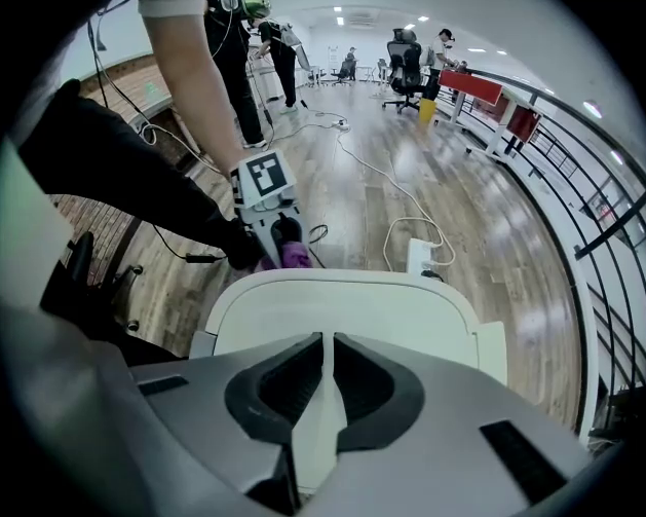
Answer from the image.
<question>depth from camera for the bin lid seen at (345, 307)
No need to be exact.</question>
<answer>Approximately 13 centimetres.</answer>
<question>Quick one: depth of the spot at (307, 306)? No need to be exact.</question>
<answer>Approximately 14 centimetres.</answer>
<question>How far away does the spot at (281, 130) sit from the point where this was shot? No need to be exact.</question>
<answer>Approximately 140 centimetres.</answer>
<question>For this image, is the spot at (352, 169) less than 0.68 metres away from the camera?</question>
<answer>Nope.</answer>
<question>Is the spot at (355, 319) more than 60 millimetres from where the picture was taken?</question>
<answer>Yep.</answer>
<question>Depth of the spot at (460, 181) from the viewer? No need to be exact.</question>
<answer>Approximately 79 centimetres.</answer>
